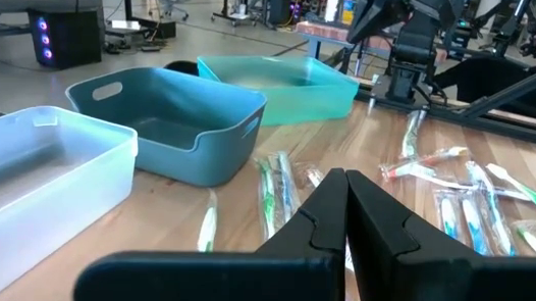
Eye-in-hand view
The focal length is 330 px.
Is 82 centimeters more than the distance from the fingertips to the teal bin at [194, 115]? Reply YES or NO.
YES

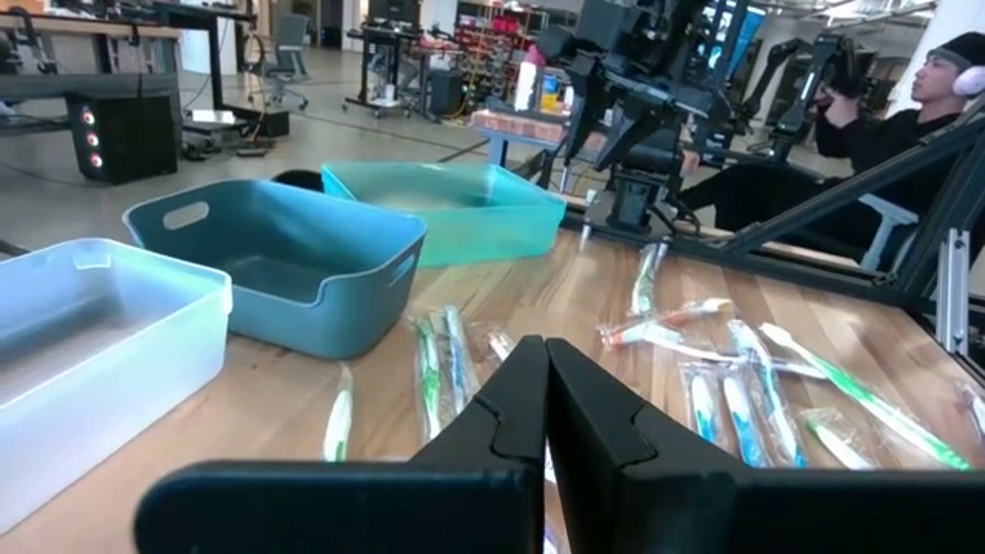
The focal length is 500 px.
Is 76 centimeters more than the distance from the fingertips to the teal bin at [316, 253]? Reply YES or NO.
YES

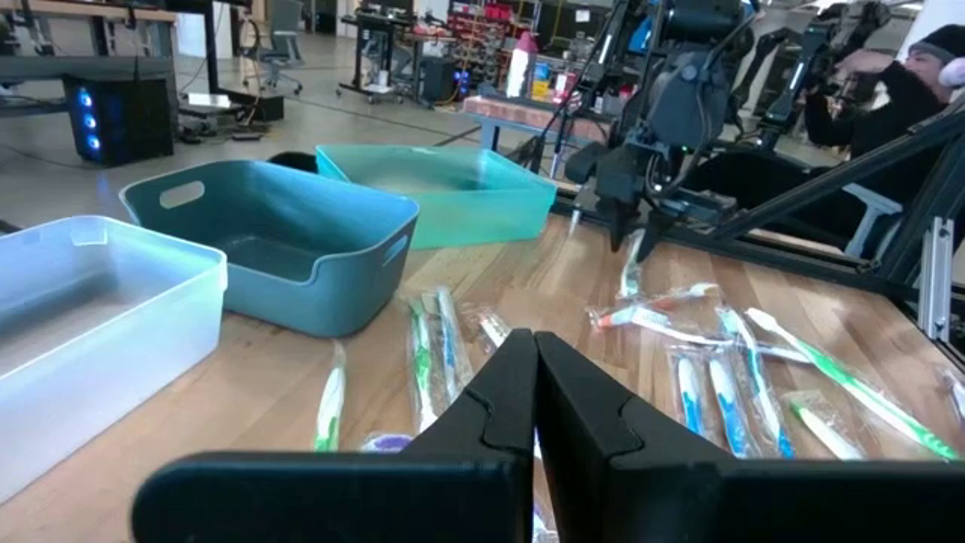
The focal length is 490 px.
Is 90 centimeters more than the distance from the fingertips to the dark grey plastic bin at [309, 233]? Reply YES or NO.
YES

